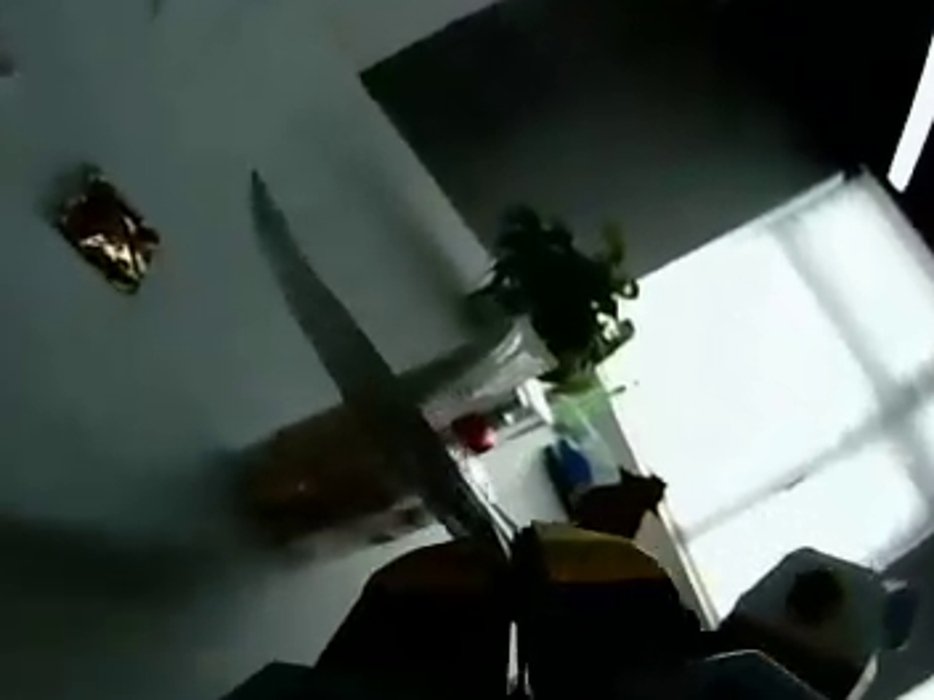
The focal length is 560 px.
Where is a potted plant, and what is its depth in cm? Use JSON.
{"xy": [569, 290], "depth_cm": 110.5}
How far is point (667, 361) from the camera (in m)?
2.566
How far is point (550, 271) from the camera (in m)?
1.116
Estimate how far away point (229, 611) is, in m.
0.215
